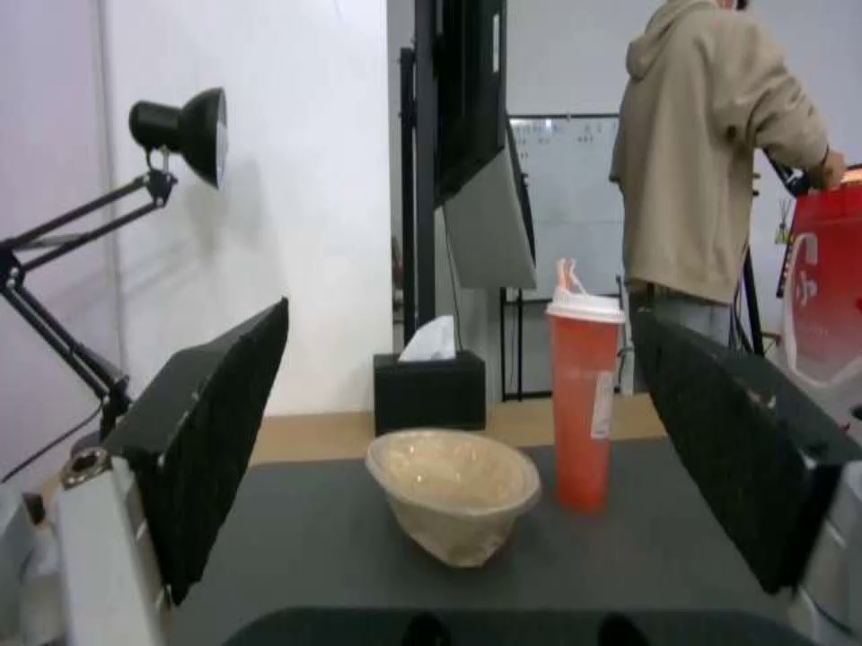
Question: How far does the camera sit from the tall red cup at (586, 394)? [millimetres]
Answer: 502

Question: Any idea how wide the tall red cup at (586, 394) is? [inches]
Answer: 2.7

